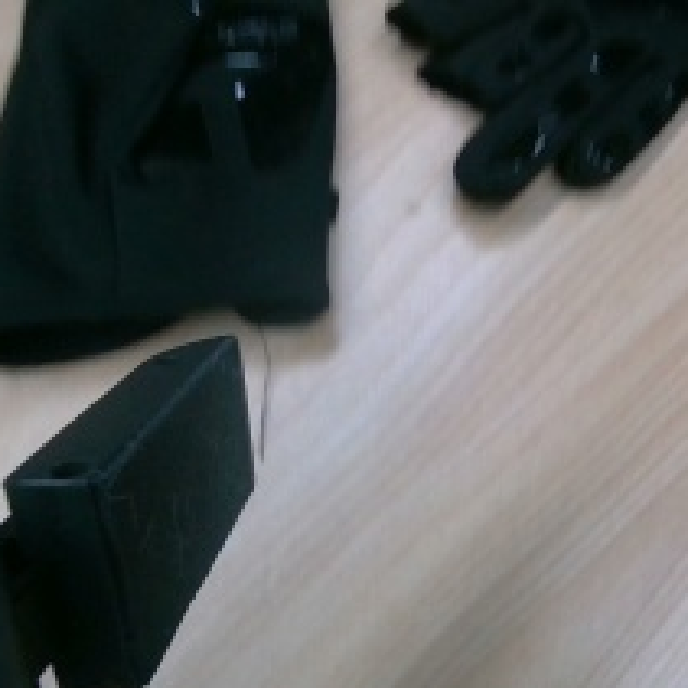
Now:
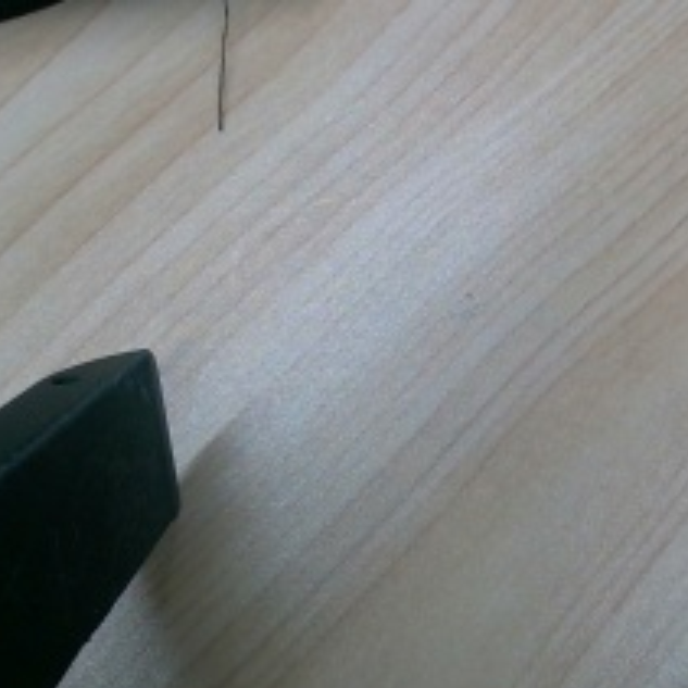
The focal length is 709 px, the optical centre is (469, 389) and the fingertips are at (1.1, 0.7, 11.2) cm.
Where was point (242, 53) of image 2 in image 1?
[277, 398]
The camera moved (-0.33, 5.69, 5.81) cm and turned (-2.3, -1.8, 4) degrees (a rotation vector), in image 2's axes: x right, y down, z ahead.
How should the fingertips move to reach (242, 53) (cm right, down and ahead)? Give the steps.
In image 1: (277, 398)
Lens distortion: small
Corrected for the turn = (277, 398) rotated by (2.3, 1.8, -4) degrees = (301, 382)
Shift in y = 382 - 53 = 329 px
Pixels from centre = 382 - 389 = -7 px
Depth = (focal length × move down - pixels from centre × move ahead) / shift = (709 × 5.69 - (-7) × 5.81) / 329 = (4034.21 - (-40.67)) / 329 = 4074.88 / 329 = 12.4 cm
Right of the camera = (x - centre x) × depth / focal length = (242 - 469) × 12.4 / 709 = -4.0 cm
Down from the camera = (y - centre y) × depth / focal length = (53 - 389) × 12.4 / 709 = -5.9 cm
From the fingertips = (right, down, depth) - fingertips = (-4.0, -5.9, 12.4) - (1.1, 0.7, 11.2) = (-5.1, -6.6, 1.2) cm
If I closed now, would that point be between the fingertips? no
